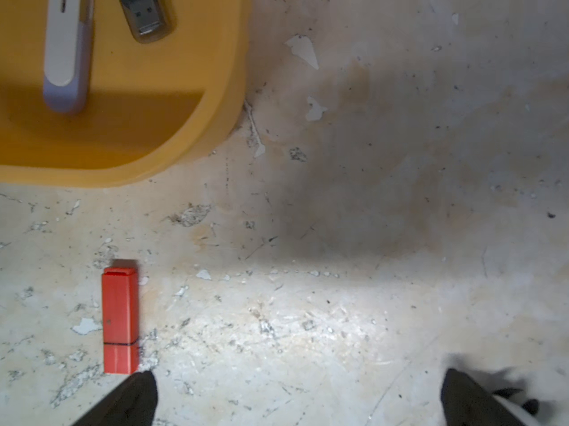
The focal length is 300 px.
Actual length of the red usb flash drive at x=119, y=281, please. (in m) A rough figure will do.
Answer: ~0.06 metres
